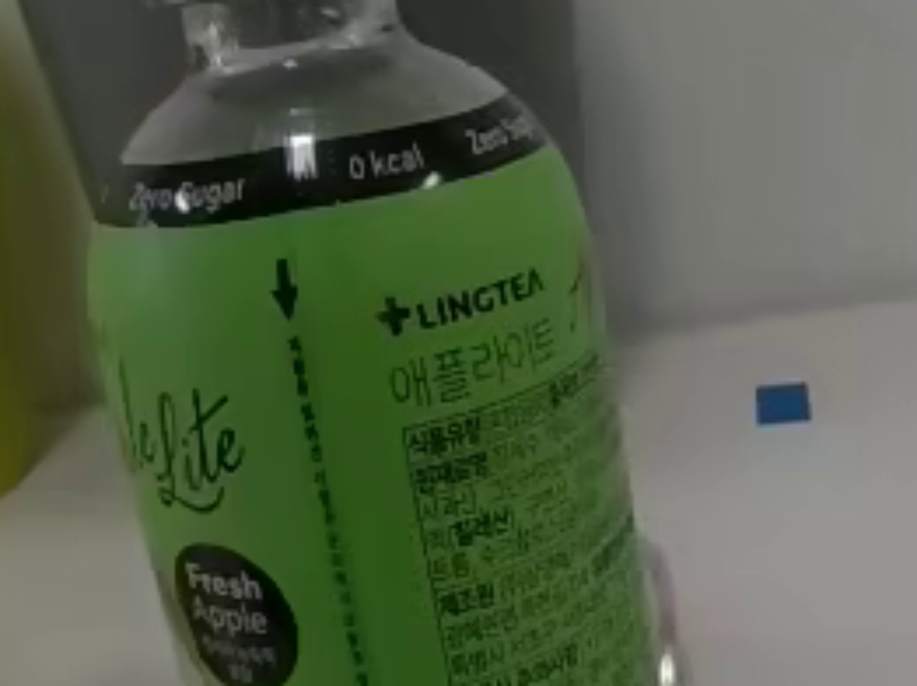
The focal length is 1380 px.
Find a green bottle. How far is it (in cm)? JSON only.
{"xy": [376, 642], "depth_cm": 15.3}
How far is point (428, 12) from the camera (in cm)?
40.7
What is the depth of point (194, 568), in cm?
15.9
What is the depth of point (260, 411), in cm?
14.7
